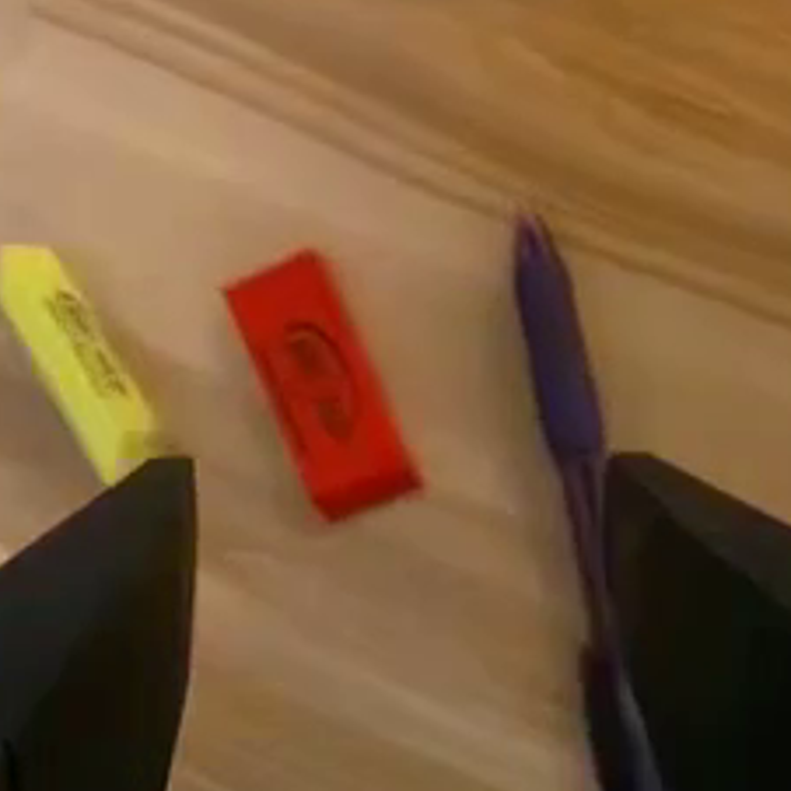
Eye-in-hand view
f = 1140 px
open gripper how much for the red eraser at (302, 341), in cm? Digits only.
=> 2.0
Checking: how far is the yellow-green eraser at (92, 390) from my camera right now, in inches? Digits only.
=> 8.7
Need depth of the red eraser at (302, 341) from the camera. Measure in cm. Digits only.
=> 21.6
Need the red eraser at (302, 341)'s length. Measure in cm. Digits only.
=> 4.8
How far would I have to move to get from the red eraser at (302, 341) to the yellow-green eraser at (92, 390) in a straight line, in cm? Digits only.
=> 4.3
